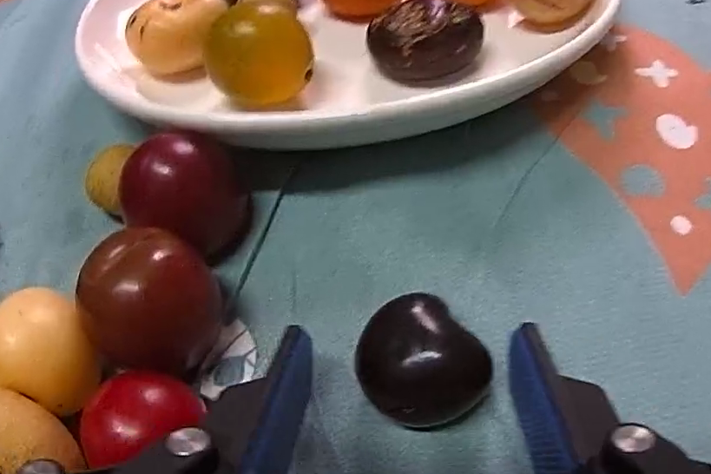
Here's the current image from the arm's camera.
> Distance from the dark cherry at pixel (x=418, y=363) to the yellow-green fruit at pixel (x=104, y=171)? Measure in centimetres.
~12.7 cm
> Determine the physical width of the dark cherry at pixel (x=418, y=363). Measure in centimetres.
~3.1 cm
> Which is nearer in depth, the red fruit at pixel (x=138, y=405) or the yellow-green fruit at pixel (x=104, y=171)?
the red fruit
